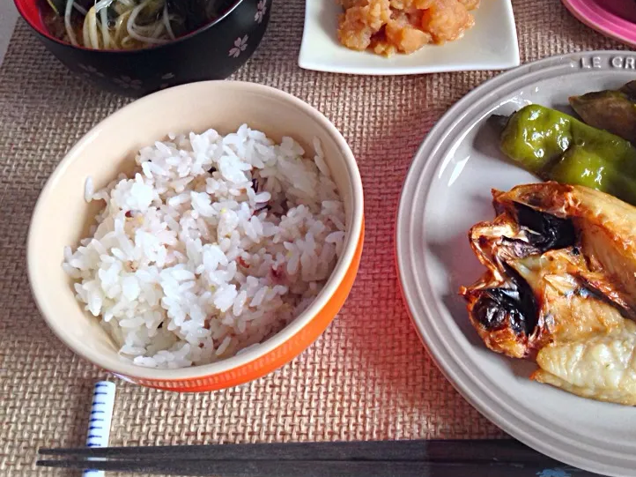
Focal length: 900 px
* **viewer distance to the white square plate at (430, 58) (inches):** 16.9
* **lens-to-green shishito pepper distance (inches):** 15.5
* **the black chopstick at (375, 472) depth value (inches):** 13.2
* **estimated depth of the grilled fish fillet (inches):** 14.0
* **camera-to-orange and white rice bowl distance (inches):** 14.1
